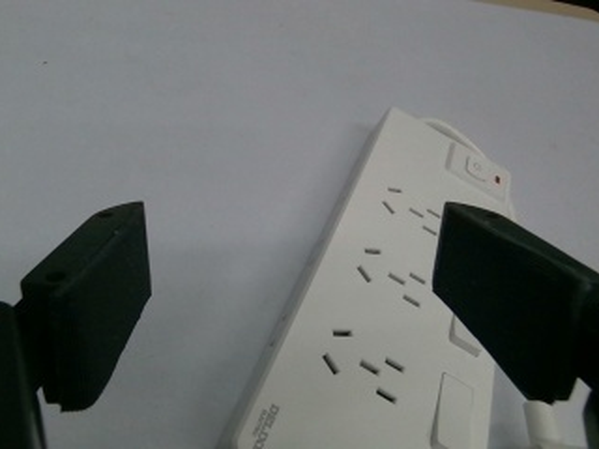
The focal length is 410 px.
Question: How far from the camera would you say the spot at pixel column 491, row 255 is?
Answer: The camera is 9.0 cm from the spot at pixel column 491, row 255.

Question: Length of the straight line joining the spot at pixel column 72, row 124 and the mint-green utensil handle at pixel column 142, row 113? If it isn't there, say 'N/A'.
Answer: N/A

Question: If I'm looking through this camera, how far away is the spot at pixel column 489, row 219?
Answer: Roughly 9.4 cm.

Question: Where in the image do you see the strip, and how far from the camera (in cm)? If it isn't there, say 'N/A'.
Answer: column 401, row 309, 17.5 cm

